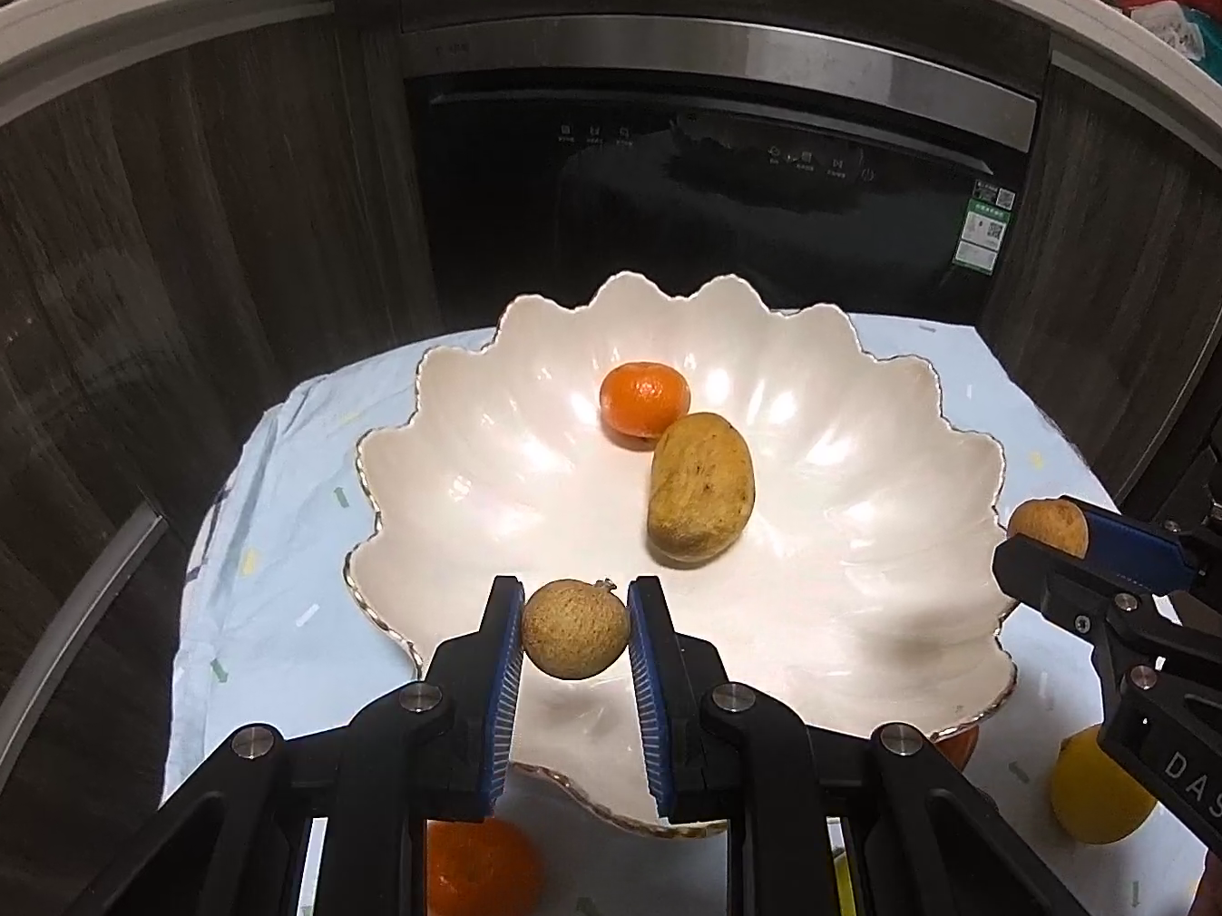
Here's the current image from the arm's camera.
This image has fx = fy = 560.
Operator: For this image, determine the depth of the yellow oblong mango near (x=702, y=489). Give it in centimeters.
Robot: 23.7 centimeters
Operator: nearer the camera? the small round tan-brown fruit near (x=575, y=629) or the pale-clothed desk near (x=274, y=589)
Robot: the small round tan-brown fruit
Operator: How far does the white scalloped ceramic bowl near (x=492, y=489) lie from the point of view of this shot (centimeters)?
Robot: 26.4 centimeters
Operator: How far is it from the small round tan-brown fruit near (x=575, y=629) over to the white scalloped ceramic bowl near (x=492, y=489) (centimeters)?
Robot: 16.5 centimeters
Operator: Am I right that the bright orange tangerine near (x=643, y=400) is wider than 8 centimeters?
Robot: no
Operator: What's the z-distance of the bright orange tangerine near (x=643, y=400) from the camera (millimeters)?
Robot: 274 millimeters
